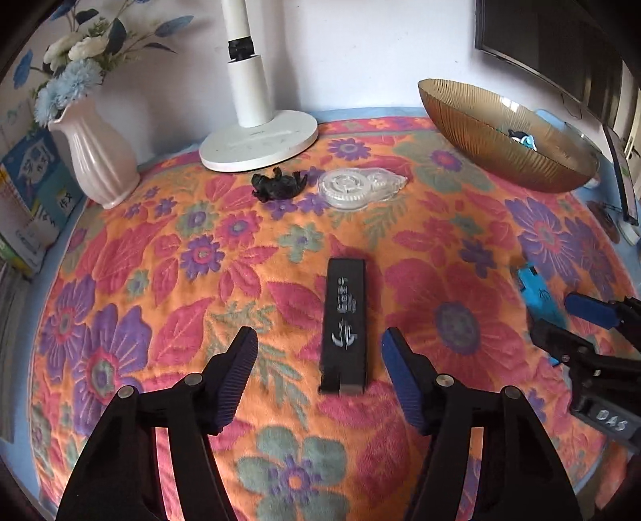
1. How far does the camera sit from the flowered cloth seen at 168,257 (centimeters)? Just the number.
18.2
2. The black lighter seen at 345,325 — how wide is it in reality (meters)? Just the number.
0.023
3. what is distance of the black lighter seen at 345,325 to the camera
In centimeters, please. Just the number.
12.7
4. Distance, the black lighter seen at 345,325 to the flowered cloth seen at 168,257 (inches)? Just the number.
6.2
